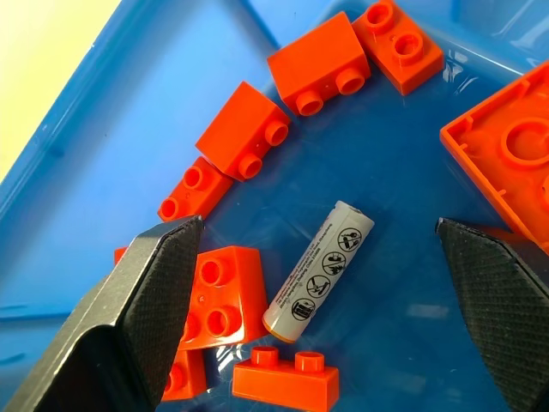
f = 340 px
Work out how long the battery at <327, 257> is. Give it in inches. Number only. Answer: 1.9
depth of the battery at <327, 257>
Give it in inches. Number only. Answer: 4.2
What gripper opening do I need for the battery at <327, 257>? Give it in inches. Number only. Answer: 0.5
